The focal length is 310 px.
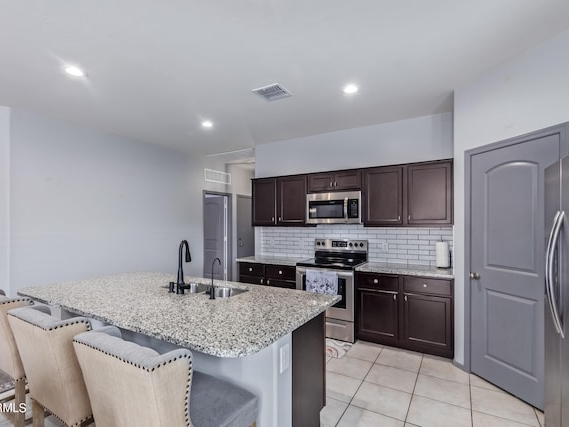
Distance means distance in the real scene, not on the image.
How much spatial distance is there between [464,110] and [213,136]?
10.4ft

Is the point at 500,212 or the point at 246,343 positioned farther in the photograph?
the point at 500,212

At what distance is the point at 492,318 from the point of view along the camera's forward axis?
2.75 metres

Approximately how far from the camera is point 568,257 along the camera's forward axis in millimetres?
1506

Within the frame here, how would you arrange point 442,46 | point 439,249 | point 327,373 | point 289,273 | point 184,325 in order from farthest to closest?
point 289,273, point 439,249, point 327,373, point 442,46, point 184,325

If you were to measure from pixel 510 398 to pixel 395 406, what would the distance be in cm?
96

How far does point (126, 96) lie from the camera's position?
3083 millimetres

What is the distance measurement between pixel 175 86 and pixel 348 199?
2.37 metres

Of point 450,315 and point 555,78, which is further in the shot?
point 450,315

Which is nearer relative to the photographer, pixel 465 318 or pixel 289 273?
pixel 465 318

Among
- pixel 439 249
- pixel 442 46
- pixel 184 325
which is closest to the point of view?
pixel 184 325

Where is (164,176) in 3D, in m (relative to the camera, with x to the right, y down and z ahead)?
(-2.01, -0.62, 5.17)

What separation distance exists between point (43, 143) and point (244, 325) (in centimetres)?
367

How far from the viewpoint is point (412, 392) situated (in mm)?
2653

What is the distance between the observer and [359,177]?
3.97m

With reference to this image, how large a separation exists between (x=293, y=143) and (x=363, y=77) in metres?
2.13

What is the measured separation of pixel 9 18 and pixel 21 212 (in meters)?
2.31

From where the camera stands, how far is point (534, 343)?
2414mm

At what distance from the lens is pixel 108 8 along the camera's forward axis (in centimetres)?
182

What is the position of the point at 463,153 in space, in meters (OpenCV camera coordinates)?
(1.71, -0.57, 3.04)

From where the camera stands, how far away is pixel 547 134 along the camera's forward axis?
2.30 m

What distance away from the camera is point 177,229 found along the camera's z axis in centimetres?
534

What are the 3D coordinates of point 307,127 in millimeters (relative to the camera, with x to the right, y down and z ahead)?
(306, -1165, 4245)
